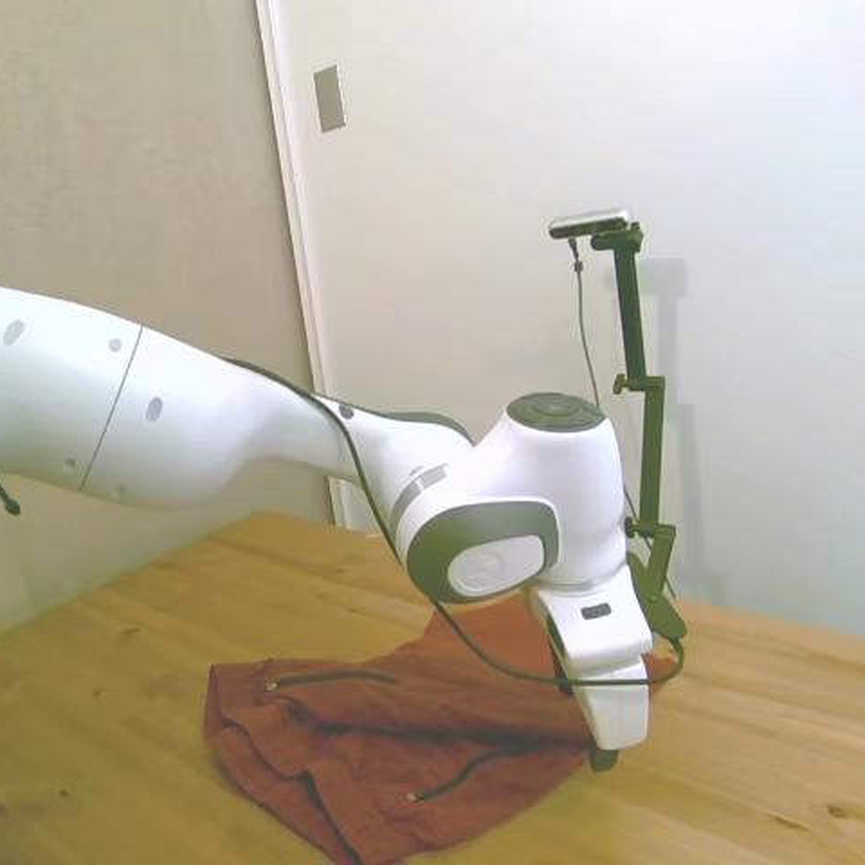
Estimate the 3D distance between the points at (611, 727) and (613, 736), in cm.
0.9
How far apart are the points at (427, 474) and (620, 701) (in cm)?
21.5
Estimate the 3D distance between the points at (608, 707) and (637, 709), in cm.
2.2
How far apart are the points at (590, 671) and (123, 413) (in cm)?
37.2
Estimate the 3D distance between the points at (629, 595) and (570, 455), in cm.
13.2
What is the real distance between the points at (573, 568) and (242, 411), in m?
0.273
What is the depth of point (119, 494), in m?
0.402
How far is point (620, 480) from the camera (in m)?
0.508
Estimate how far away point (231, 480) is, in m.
0.442
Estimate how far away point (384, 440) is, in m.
0.574
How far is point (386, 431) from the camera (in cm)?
57.6
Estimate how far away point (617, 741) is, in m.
0.527
